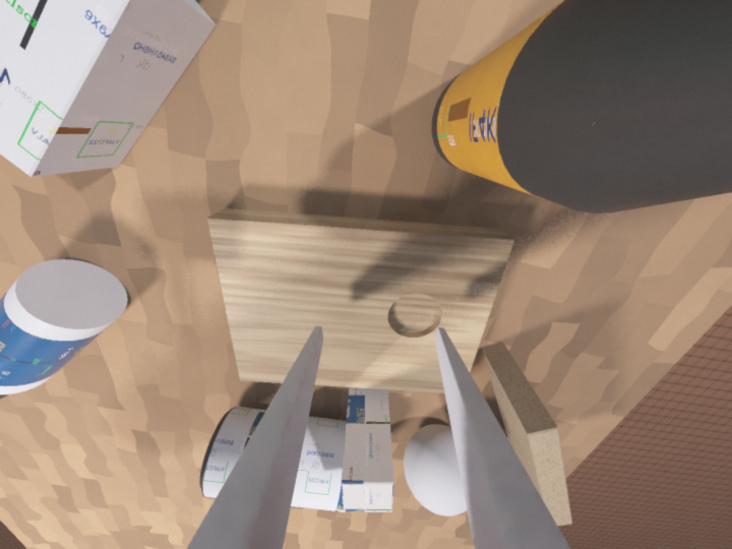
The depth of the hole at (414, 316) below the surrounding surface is 0.6 cm.
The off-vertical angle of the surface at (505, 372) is 0 degrees.
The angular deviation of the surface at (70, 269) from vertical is 0 degrees.
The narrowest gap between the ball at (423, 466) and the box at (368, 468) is 3.4 cm.
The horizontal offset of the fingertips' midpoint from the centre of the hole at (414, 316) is 2.5 cm.
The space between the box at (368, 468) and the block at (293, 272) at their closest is 0.5 cm.
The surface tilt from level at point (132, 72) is 90 degrees.
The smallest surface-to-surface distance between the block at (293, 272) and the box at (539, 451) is 1.5 cm.
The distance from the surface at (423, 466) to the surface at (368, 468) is 7.9 cm.
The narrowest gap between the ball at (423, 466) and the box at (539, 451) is 3.4 cm.
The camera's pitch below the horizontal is 63 degrees.
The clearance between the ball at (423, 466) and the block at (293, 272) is 4.9 cm.
